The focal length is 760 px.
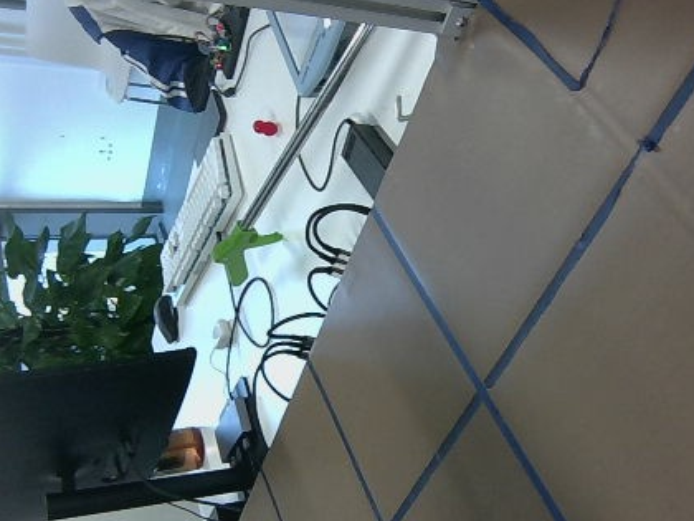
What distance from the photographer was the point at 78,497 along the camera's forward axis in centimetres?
121.3

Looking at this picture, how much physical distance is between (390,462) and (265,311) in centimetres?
50.7

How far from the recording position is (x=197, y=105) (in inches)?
68.91

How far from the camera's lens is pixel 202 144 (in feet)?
4.77

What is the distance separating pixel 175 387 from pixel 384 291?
514 mm

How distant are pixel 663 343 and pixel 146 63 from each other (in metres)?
1.49

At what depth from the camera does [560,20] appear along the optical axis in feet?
1.79

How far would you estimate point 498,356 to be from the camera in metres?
0.62

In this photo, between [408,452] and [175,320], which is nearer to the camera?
[408,452]

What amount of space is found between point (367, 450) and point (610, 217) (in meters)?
0.42

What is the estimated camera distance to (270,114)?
117.7 cm

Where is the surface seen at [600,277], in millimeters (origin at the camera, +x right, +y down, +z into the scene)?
(175, 11, 522)

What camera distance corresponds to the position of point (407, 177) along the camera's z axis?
2.394ft

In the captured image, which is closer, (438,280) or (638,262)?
(638,262)

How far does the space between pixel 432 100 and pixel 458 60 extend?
1.89 inches

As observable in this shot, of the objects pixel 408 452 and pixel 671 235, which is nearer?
pixel 671 235

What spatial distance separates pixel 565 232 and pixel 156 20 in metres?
1.28

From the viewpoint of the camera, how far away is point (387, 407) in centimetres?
78.1

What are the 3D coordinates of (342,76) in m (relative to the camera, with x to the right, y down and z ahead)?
(-0.004, -0.210, 0.880)

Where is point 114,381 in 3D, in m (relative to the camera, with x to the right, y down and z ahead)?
(-0.329, 0.172, 1.095)

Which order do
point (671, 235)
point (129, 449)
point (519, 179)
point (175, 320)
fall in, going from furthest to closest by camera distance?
point (175, 320)
point (129, 449)
point (519, 179)
point (671, 235)

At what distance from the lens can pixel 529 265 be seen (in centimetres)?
58.5

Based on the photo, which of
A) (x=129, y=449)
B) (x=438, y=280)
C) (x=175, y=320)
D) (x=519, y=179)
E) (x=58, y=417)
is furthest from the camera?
(x=175, y=320)
